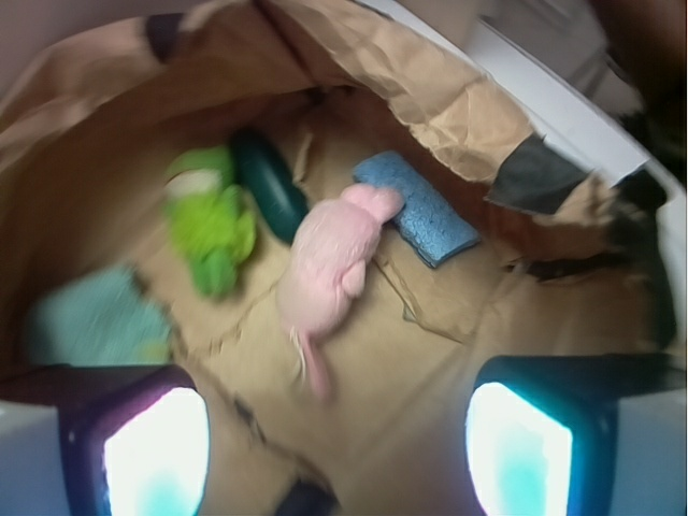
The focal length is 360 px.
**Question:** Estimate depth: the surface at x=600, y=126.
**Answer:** around 21.4 cm

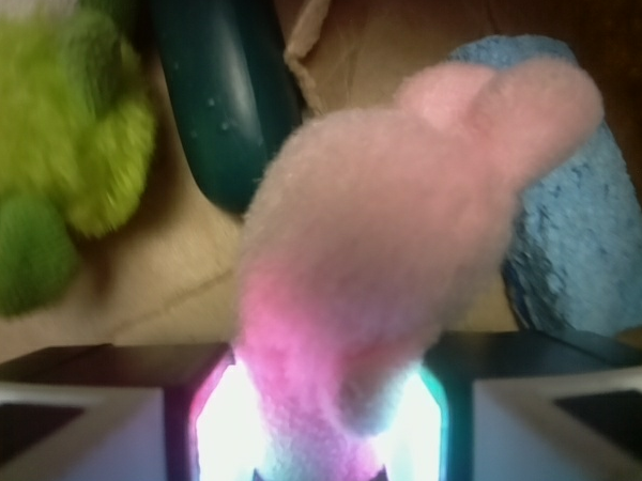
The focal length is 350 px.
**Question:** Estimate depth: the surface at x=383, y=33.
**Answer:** around 8.2 cm

